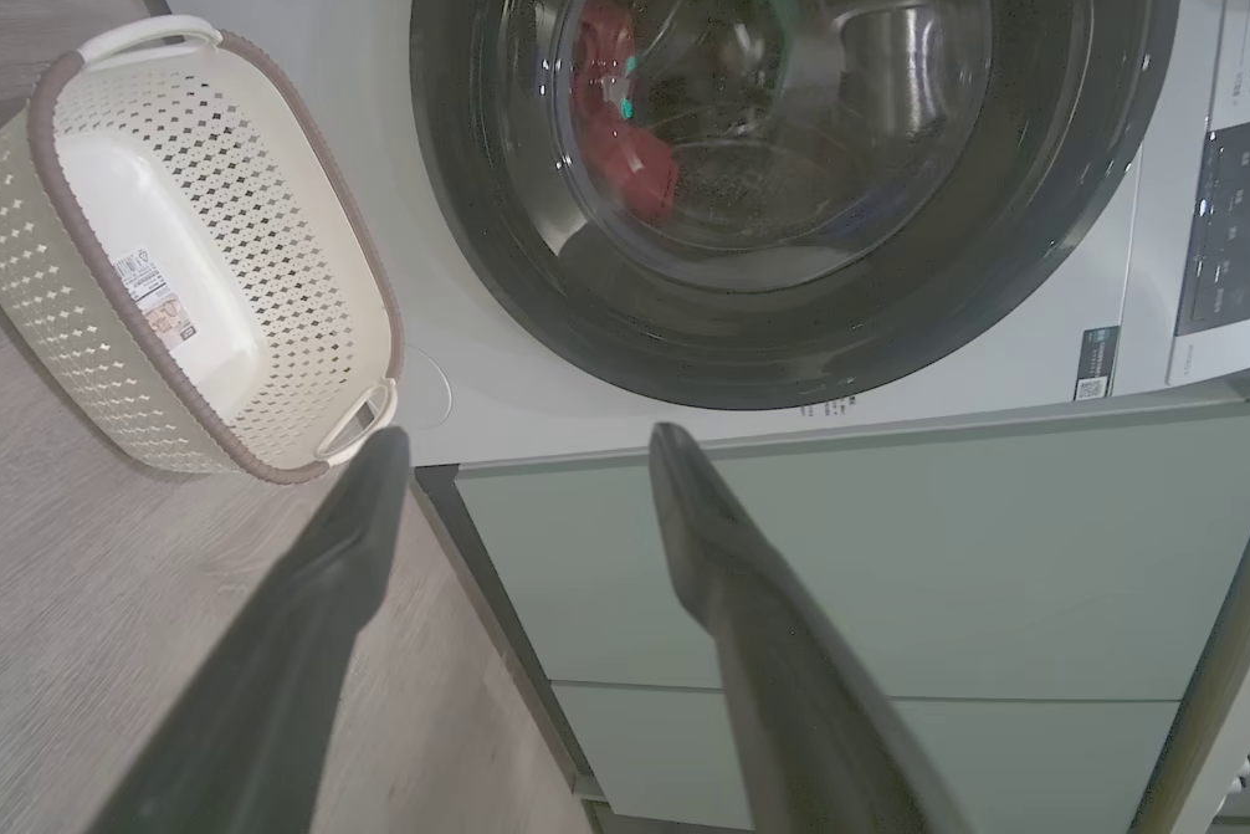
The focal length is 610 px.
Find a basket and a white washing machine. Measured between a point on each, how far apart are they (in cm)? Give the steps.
Basket: at (164, 233), depth ≈ 54.6 cm
White washing machine: at (788, 192), depth ≈ 52.4 cm
Gap in the image plane ≈ 55.7 cm
Depth gap = 54.6 - 52.4 = 2.2 cm
Distance = √(gap in the image plane² + depth gap²) = √(55.7² + 2.2²) = 55.7 cm
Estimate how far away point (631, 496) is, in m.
0.726
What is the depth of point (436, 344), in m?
0.662
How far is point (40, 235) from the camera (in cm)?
34.8
